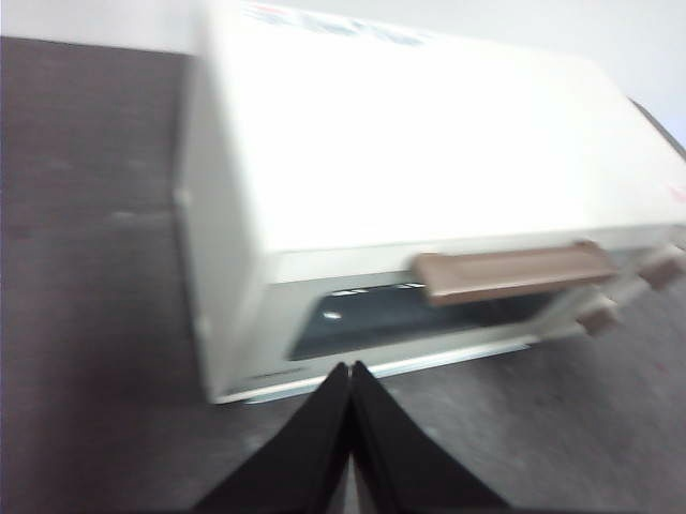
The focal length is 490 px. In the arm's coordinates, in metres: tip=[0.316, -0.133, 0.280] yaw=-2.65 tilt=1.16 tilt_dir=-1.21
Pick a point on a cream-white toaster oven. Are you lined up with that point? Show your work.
Cream-white toaster oven: at (428, 193)
Where the gripper would land if lowered straight down: below the image
Error right in the image ≈ 0.054 m
Error up in the image ≈ 0.143 m
Image right, in the arm's axes = (cos(yaw), sin(yaw)) = (cos(-2.65), sin(-2.65)) = (-0.882, -0.472)
Image up, in the arm's axes = (-sin(yaw), cos(yaw)) = (0.472, -0.882)
Move = error right × image right + error up × image up = 0.054 × (-0.882, -0.472) + 0.143 × (0.472, -0.882) = (0.020, -0.152) m
Goal = tip + move = (0.316, -0.133) + (0.020, -0.152) = (0.336, -0.285) m
Distance to move = √(0.020² + (-0.152)²) = 0.153 m
Lined up (within 0.02 m)? 0.153 ≥ 0.02, so no
